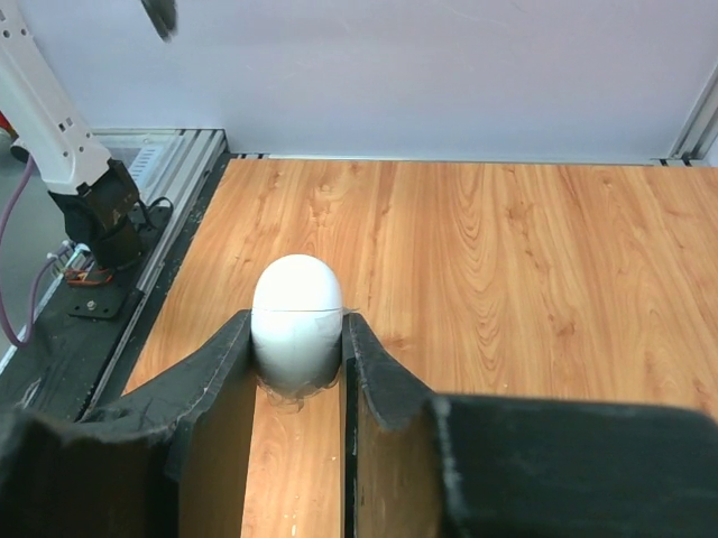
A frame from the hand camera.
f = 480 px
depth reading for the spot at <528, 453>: 3.3 centimetres.
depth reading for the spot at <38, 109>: 43.4 centimetres.
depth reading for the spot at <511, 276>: 58.7 centimetres.
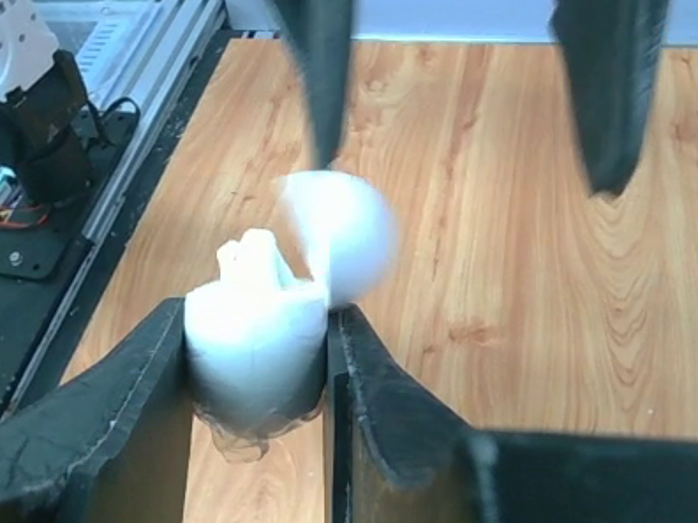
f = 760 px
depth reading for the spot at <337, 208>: 13.1 centimetres.
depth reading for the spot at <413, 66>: 71.6 centimetres.
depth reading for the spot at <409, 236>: 58.9 centimetres.
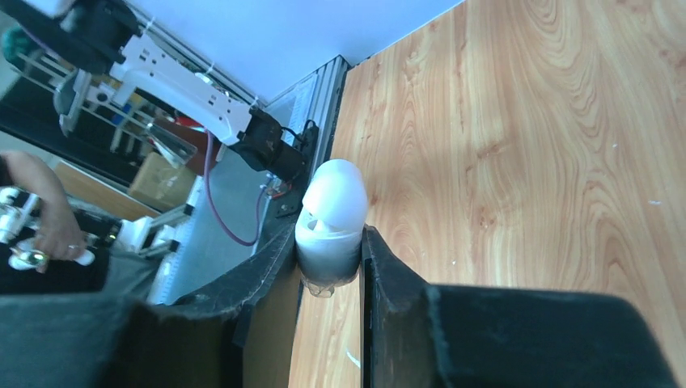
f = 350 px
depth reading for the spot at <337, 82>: 77.2 centimetres.
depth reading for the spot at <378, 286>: 8.0 centimetres.
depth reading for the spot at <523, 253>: 32.7 centimetres.
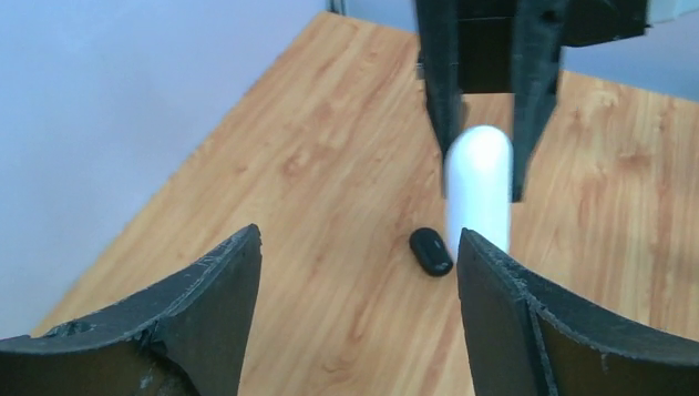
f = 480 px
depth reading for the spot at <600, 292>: 54.7 centimetres.
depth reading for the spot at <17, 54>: 45.0 centimetres.
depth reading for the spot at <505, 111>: 73.2 centimetres.
